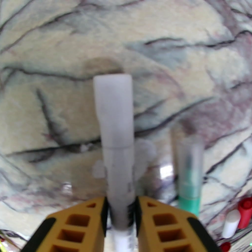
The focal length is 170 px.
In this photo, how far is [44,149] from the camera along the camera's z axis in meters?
0.08

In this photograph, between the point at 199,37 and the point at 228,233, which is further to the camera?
the point at 228,233

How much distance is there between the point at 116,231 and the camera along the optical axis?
0.283 ft

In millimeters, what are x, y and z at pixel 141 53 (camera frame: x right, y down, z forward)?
(8, -35, 75)

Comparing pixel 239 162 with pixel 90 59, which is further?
pixel 239 162

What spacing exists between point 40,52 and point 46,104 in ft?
0.09

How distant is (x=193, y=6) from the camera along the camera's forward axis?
69mm

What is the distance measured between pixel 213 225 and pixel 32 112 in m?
0.17

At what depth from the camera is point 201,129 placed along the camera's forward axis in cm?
8.7

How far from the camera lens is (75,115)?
0.08 m

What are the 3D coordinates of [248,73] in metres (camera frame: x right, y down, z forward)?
(0.084, -0.035, 0.082)

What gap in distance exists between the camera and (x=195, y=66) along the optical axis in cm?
7.8

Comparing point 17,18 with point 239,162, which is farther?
point 239,162

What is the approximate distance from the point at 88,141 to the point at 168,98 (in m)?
0.05

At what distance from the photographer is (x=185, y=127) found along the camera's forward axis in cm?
8.5

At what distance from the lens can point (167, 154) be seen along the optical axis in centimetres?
8.8

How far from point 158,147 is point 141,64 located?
4.4 cm
